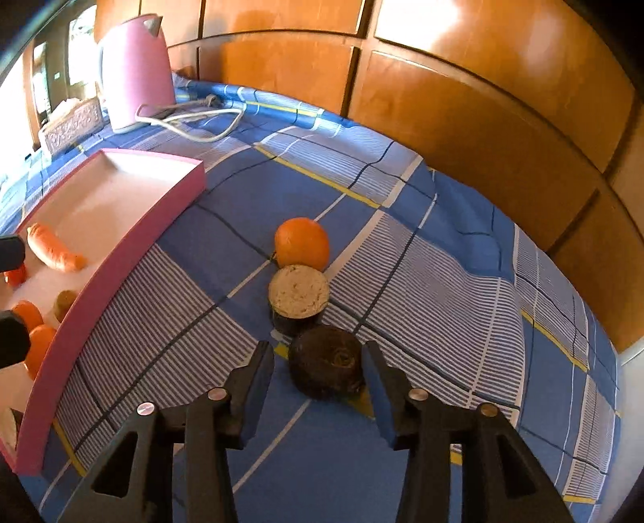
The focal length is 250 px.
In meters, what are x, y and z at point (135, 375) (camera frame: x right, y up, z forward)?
(-0.106, -0.056, 0.108)

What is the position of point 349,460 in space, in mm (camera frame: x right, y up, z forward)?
(18, -97, 106)

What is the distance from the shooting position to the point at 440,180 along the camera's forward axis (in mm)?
269

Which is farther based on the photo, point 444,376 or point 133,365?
point 444,376

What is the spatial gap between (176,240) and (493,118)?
381 mm

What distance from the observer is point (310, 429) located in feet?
0.376

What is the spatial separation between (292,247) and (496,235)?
0.237 meters

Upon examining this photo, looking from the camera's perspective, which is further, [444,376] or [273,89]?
[273,89]

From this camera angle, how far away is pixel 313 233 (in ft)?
0.499

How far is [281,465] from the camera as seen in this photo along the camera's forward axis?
10.0 centimetres

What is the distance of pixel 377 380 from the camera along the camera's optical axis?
3.55 inches

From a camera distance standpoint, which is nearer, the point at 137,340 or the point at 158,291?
the point at 137,340

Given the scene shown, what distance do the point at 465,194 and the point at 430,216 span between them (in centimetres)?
9.0

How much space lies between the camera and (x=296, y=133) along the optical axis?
11.11 inches

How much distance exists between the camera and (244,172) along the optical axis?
22.8 cm

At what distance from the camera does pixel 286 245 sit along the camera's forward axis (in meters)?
0.151

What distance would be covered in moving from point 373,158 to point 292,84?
0.221 metres

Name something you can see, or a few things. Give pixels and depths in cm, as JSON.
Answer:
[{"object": "pink tray", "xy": [132, 245], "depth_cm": 13.7}, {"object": "checked cloth", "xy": [403, 225], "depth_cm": 21.5}]
